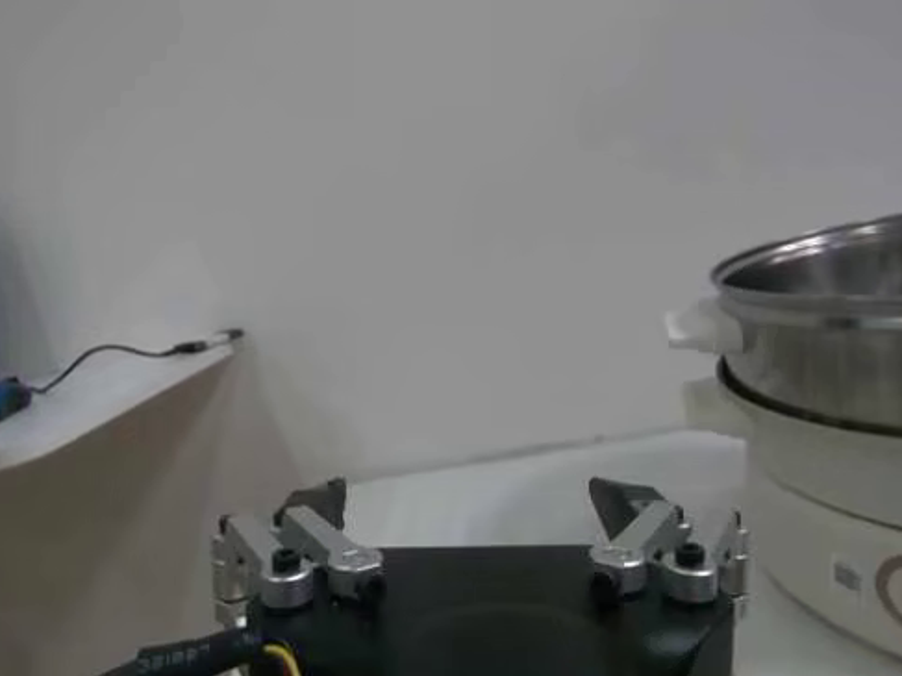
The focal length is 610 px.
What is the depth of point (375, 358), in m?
0.763
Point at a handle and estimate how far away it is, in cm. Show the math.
Pixel: (701, 326)
Opposite edges: (667, 326), (739, 326)
Span in pixels = 739 - 667 = 72 px
Actual span: about 4.7 cm
Depth = focal length * actual span / span in pixels = 610 * 4.7 / 72 = 39.8 cm
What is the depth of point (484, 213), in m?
0.703
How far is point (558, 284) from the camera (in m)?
0.710
